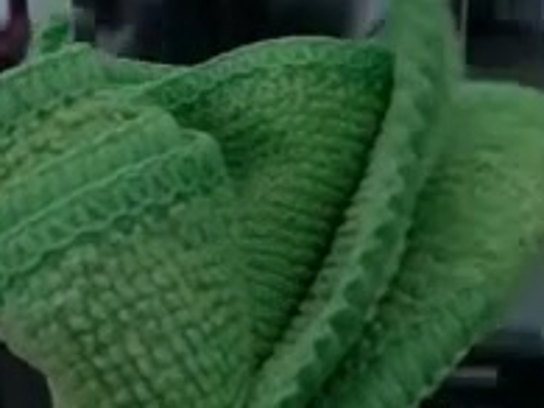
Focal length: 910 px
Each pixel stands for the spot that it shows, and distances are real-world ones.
Straight-line distance, the point at (177, 314) to the point at (419, 375): 1 inch.
The z-distance from the camera to the point at (484, 306) is 4 inches.
The point at (531, 118) has a depth from the camera of 4 inches.
